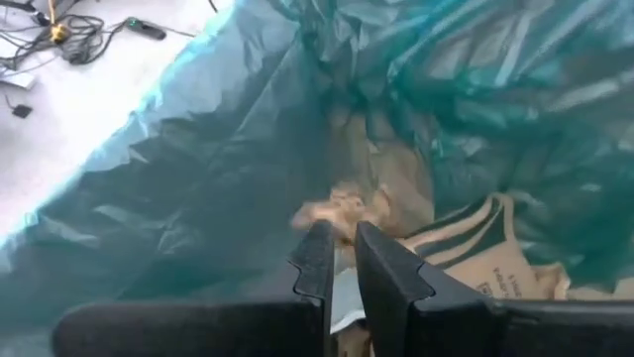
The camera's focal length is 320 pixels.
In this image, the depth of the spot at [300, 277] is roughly 0.07 metres.
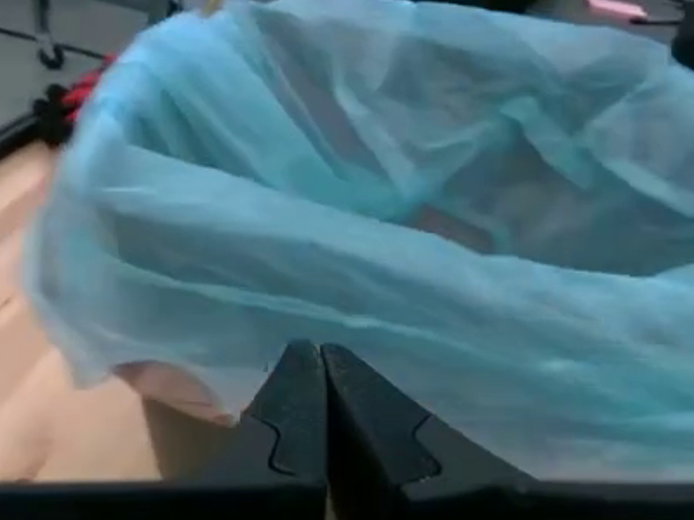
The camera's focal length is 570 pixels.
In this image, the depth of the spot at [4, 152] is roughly 0.52 metres.
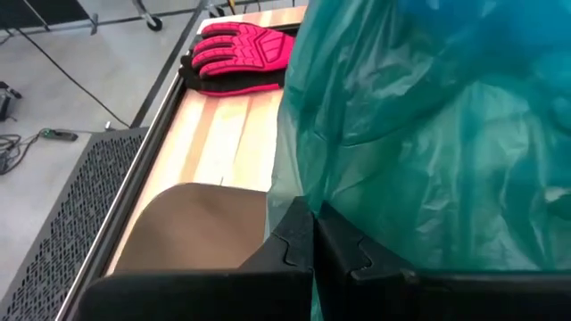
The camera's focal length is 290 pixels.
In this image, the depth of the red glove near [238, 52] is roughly 0.52 metres.
